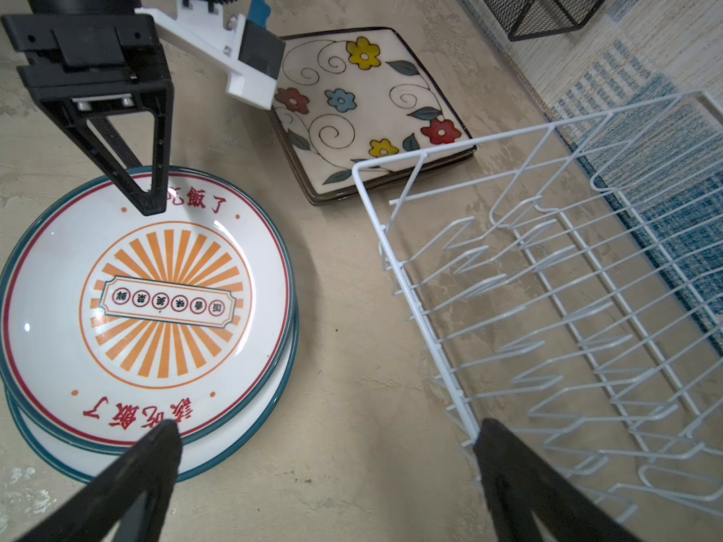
**Question:** What is the distance between the camera and the top round plate at (144, 299)? (Unit: meters) Digits only.
**Answer:** 0.255

**Question:** How far do I shift left or right to line up with the top round plate at (144, 299)? (Unit: meters)
**Answer:** left: 0.157

